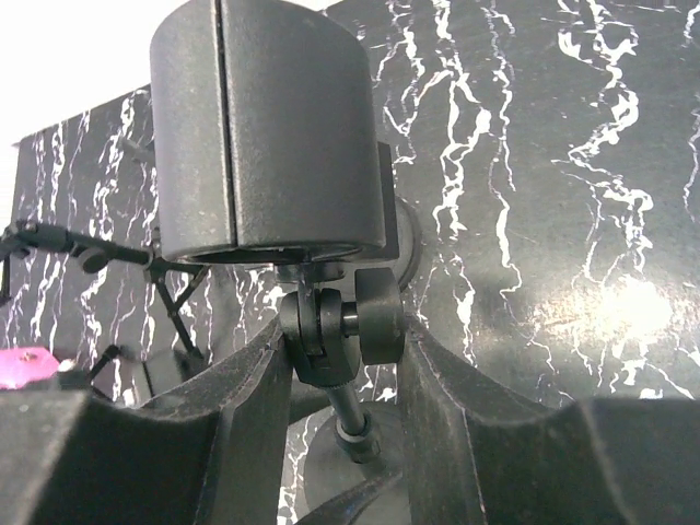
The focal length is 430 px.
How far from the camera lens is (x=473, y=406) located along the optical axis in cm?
7.2

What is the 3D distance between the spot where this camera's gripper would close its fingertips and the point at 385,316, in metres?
0.028

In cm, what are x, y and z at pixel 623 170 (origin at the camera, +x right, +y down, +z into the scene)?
(20.6, -7.3, 31.9)

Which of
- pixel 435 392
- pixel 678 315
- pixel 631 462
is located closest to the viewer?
pixel 631 462

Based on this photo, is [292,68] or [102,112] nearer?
[292,68]

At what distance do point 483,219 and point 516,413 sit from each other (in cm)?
31.1

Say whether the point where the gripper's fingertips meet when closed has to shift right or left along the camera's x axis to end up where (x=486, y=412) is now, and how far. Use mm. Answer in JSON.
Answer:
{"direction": "right", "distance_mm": 23}

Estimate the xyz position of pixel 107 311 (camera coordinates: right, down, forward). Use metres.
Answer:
(-0.315, 0.057, 0.552)

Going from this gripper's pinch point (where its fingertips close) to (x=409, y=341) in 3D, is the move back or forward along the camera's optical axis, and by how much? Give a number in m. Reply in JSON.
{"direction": "back", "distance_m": 0.033}

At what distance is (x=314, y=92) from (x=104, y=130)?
0.651 metres

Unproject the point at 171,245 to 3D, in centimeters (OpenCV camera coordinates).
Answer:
(-4.3, -0.5, 10.2)

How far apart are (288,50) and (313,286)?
0.062 meters

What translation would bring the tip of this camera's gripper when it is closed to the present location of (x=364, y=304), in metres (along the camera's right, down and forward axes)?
(0.006, -0.009, -0.024)

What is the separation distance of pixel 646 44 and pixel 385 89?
0.217 m

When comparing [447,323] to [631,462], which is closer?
[631,462]

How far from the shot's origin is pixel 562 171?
33.9 centimetres

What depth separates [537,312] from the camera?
330mm

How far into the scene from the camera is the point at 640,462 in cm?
3.0

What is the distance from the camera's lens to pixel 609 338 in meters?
0.306

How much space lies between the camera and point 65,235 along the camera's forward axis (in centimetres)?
33.1

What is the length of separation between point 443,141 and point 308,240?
322 millimetres

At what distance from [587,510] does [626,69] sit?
1.293 feet

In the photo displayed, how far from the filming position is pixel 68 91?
0.611 meters

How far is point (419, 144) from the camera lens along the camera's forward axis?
397 mm

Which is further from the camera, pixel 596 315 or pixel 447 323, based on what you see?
pixel 447 323

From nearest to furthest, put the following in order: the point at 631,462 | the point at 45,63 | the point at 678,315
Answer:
the point at 631,462, the point at 678,315, the point at 45,63

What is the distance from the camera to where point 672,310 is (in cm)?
29.2
